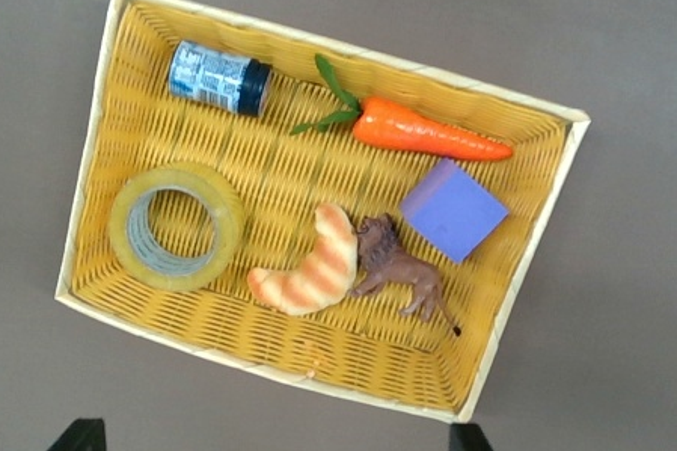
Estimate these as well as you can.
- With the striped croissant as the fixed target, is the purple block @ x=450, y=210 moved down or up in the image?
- down
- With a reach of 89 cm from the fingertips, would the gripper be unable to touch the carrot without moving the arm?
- no
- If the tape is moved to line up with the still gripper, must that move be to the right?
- yes
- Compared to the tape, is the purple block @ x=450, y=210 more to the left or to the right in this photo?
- right
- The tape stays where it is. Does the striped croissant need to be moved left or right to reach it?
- left
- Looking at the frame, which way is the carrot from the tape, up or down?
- up
